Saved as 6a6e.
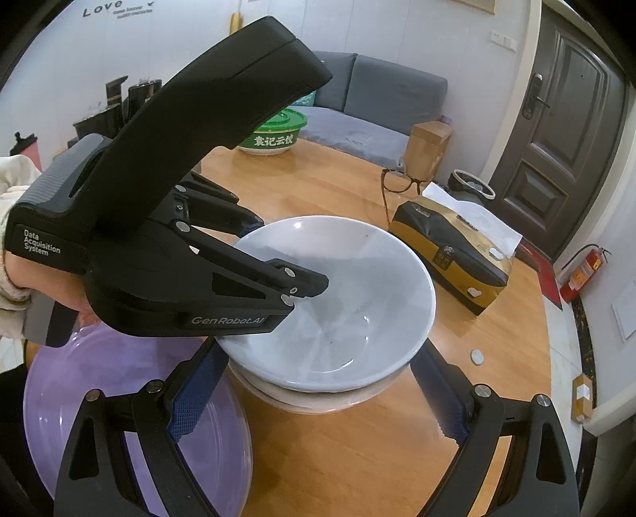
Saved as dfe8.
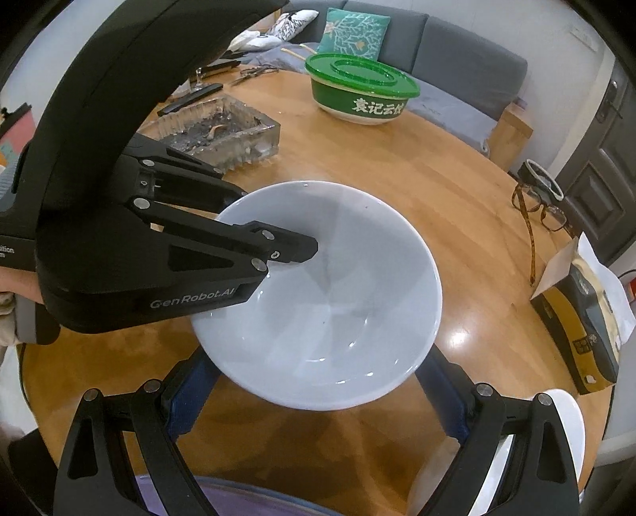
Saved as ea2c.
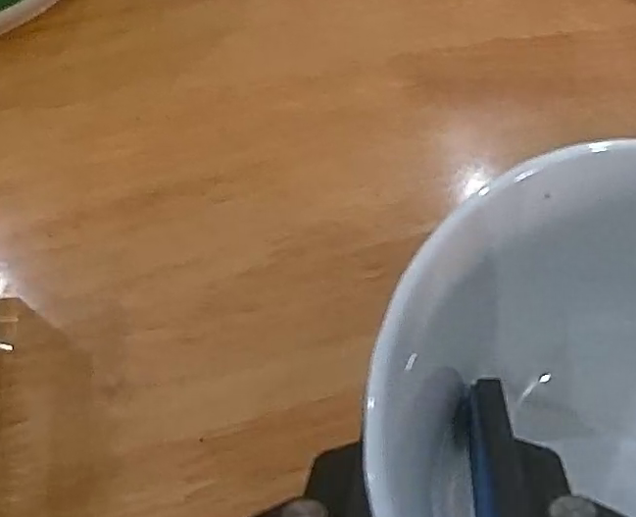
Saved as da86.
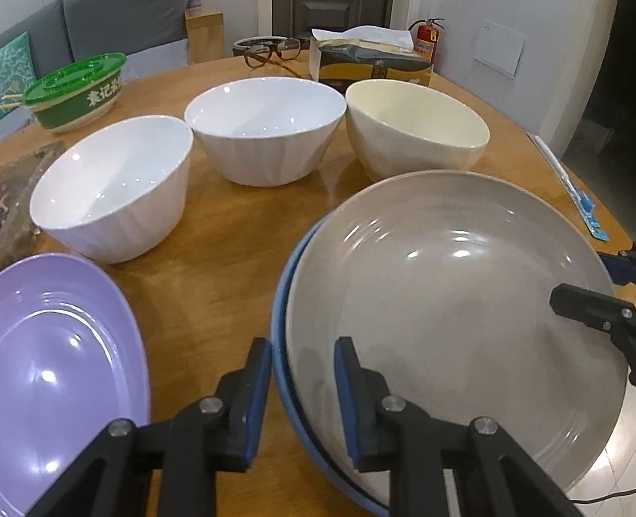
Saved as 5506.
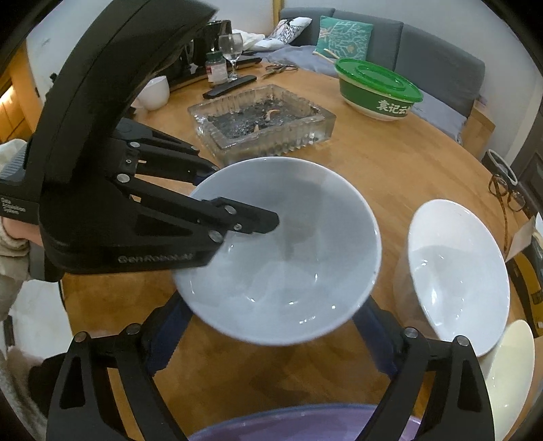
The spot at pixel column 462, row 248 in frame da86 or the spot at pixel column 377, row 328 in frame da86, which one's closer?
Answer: That would be the spot at pixel column 377, row 328 in frame da86.
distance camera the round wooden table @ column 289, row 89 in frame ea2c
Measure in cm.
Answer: I'd estimate 20.4 centimetres.
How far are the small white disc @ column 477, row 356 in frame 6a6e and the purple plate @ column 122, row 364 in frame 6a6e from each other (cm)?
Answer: approx 33.9 centimetres
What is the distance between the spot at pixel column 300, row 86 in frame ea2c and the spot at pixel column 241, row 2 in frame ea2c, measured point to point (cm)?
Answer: Somewhere around 6.2 centimetres.
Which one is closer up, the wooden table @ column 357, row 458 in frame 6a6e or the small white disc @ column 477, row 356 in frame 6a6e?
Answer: The closer one is the wooden table.
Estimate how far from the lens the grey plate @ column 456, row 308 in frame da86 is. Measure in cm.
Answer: Maybe 16.1 centimetres.
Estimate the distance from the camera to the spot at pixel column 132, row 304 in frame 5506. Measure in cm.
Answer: The spot at pixel column 132, row 304 in frame 5506 sits about 14.0 centimetres away.
